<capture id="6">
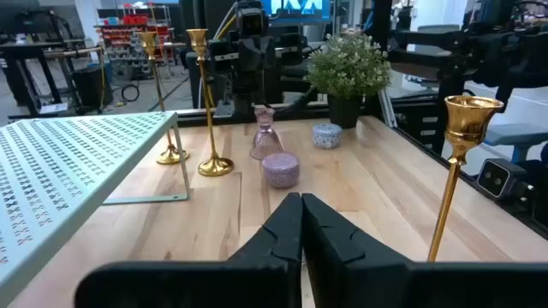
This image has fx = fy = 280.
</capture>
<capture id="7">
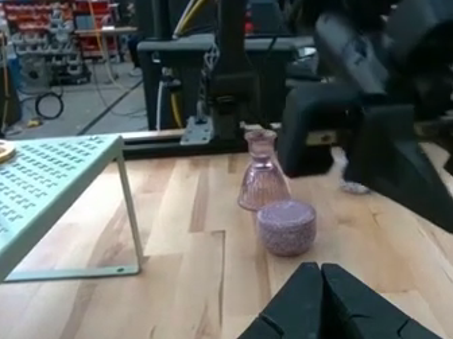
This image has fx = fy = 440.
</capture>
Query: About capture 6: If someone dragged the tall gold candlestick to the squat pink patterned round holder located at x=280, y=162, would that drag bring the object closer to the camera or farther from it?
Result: farther
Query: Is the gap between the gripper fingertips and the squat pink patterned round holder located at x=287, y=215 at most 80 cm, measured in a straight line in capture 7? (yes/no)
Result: yes
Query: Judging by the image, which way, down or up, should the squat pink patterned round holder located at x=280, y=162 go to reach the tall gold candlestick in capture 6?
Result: up
